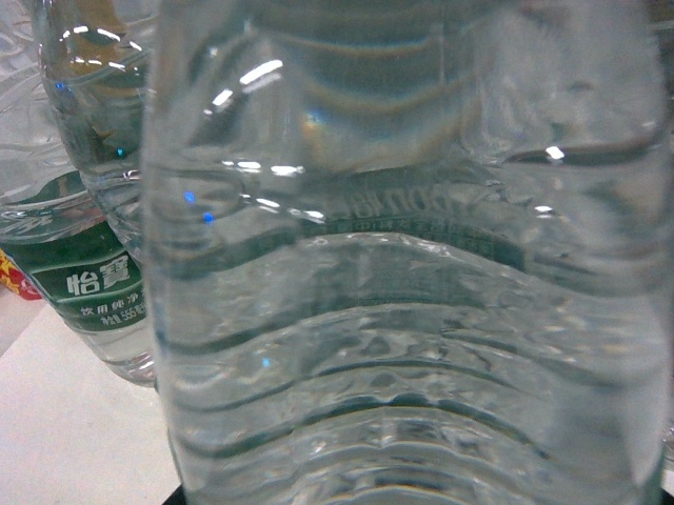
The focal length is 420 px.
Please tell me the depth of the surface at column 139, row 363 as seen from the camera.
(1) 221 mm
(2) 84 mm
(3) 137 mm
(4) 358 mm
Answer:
1
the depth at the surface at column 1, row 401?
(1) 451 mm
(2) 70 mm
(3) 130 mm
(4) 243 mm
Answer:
4
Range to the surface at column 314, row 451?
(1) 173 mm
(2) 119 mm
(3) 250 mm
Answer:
2
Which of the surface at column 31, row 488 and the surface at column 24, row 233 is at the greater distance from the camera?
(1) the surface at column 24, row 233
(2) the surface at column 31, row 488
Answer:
2
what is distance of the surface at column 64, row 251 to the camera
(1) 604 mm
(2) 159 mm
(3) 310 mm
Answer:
2
